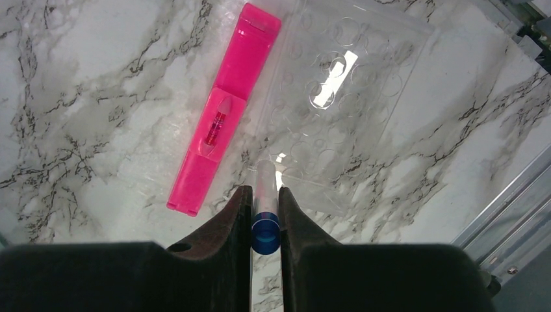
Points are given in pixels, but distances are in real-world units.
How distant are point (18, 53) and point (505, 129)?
0.357 m

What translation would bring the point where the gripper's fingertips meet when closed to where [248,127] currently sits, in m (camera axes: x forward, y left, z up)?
(0.060, 0.016, 0.041)

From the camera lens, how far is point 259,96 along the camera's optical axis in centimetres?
20.1

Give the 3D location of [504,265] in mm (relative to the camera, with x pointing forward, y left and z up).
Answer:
(282, -230, -109)

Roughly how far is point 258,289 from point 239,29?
0.228 meters

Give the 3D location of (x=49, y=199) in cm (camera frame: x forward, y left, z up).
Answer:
(21.9, 17.9, -3.3)

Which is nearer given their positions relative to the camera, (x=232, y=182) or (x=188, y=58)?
(x=188, y=58)

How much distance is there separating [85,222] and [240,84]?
17.2 cm

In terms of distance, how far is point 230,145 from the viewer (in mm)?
213

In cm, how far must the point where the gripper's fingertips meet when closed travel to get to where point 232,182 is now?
8.2

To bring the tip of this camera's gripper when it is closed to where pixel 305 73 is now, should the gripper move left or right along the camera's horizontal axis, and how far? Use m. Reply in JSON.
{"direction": "right", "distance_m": 0.025}

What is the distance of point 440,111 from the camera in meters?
0.216

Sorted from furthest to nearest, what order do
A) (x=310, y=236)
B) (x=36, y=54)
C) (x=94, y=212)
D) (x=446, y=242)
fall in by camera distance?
(x=446, y=242) → (x=94, y=212) → (x=36, y=54) → (x=310, y=236)

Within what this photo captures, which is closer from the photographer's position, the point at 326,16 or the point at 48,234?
the point at 326,16

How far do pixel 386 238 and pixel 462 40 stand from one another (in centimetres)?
17.1

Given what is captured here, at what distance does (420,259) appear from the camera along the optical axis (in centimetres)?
3.3

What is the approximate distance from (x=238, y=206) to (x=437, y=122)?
18.3cm

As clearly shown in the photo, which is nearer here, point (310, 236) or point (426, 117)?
point (310, 236)

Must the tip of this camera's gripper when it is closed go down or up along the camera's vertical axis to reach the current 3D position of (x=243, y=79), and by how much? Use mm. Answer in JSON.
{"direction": "up", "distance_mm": 71}

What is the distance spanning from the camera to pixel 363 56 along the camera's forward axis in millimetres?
196

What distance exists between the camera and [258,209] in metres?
0.119

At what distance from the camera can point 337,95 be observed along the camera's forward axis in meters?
0.205

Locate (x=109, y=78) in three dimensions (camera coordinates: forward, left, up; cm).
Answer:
(18.9, 11.3, 5.3)

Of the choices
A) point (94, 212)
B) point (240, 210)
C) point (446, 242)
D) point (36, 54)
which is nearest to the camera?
point (240, 210)

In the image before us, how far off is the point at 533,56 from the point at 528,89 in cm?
2.4

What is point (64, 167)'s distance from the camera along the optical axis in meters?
0.210

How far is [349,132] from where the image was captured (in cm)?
21.6
